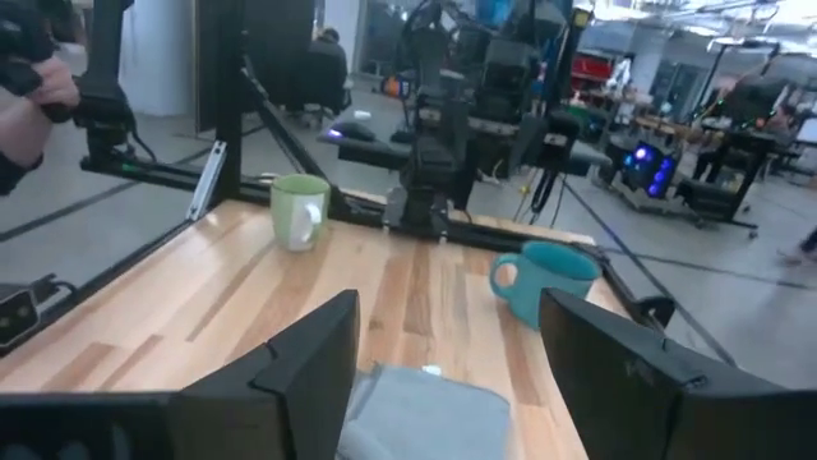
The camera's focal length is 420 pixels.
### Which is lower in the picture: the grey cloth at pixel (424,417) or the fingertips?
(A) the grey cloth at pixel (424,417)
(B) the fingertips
(A) the grey cloth at pixel (424,417)

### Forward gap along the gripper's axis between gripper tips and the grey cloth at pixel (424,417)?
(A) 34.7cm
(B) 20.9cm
(B) 20.9cm

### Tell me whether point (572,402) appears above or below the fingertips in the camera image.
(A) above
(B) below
(B) below

